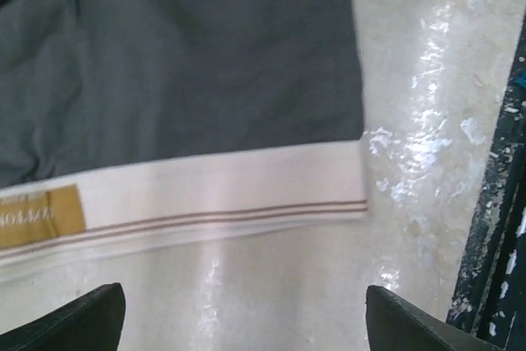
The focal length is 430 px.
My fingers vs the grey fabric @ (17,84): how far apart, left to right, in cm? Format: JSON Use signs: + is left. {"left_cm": 11.1}
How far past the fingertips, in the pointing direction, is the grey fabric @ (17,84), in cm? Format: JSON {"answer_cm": 10.4}
